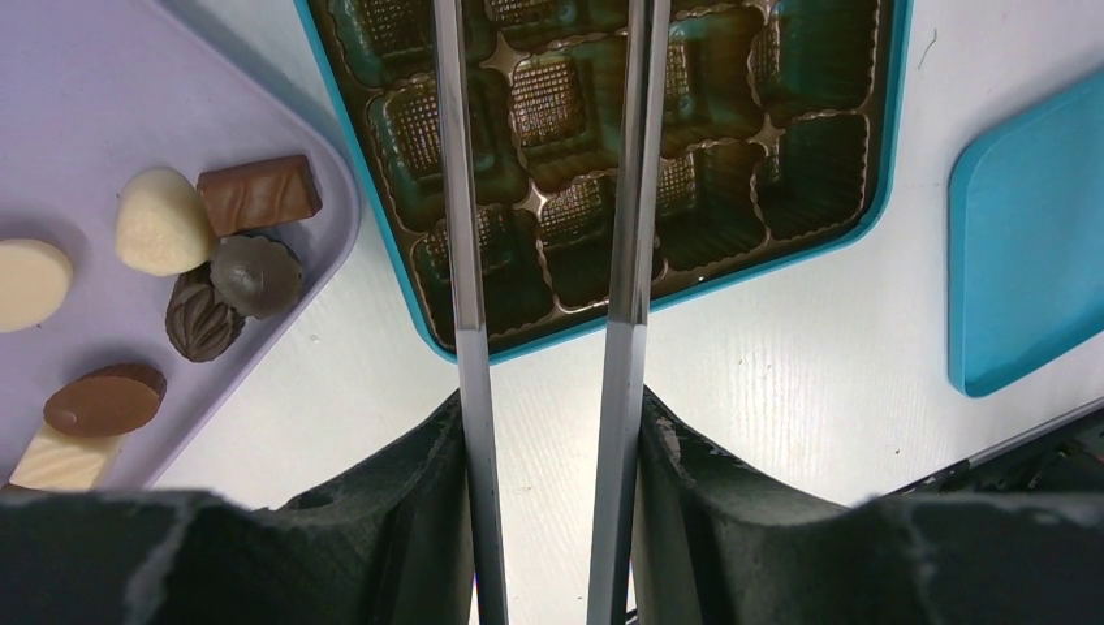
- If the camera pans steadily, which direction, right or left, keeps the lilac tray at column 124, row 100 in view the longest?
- Left
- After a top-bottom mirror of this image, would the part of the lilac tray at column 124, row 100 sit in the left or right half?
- Left
